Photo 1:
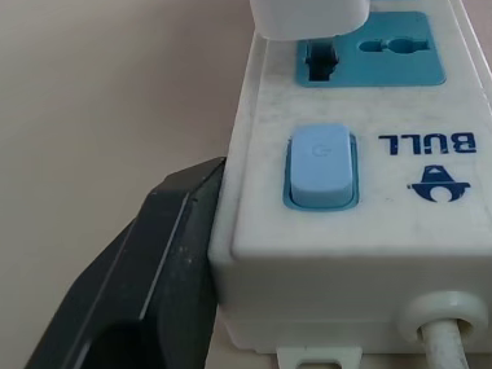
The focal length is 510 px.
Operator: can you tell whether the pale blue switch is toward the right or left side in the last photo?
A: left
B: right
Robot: B
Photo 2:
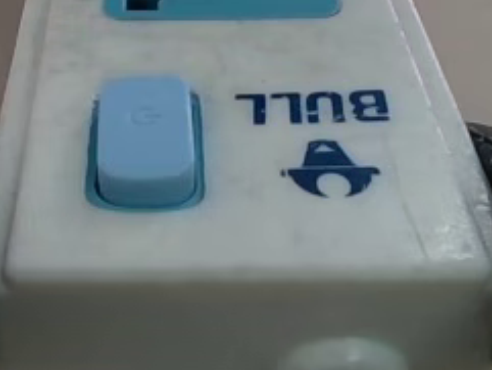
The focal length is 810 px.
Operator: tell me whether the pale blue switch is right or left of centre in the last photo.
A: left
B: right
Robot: A
